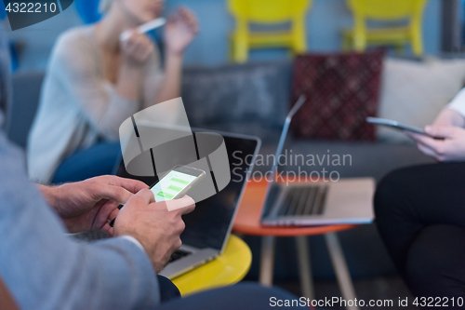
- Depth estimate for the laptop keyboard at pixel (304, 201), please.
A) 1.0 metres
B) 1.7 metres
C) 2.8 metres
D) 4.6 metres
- B
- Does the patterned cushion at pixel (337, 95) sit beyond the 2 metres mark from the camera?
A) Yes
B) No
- A
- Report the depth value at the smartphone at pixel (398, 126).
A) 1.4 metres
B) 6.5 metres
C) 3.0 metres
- A
